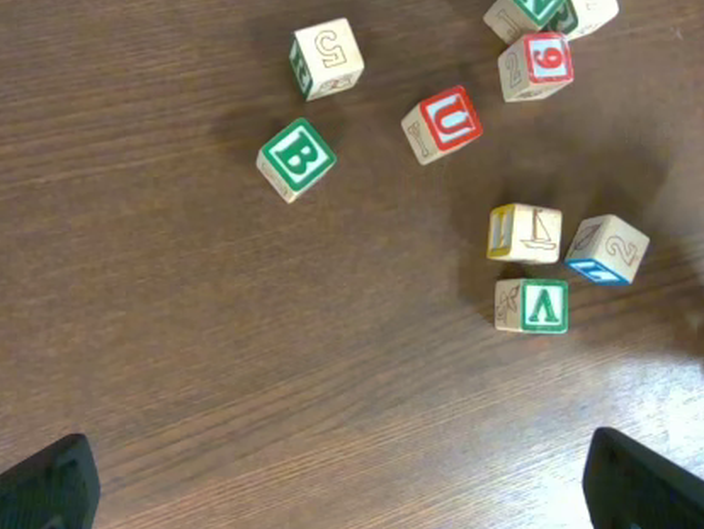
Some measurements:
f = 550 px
1. Planning a pinch grasp on the block at [606, 254]: how wide is it (cm)? Leave out the unit.
4.0
2. Could you estimate how far the block at [606, 254] is from the camera (cm)? Leave out the unit.
32.3
